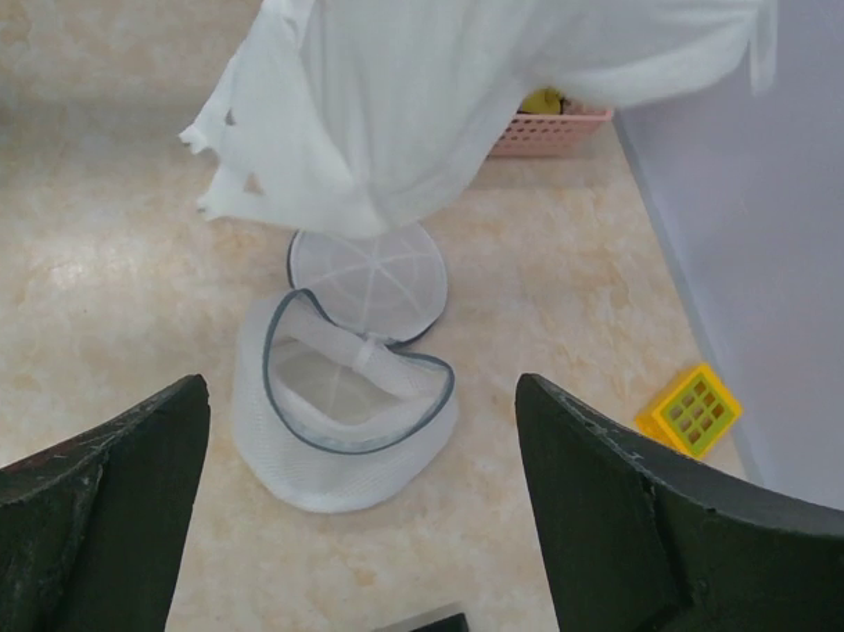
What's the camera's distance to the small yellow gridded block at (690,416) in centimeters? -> Approx. 60.1 cm.
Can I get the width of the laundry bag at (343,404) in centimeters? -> Approx. 18.3 cm.
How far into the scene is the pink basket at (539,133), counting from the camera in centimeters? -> Approx. 65.4 cm.
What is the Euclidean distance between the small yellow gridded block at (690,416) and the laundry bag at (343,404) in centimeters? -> Approx. 35.2 cm.
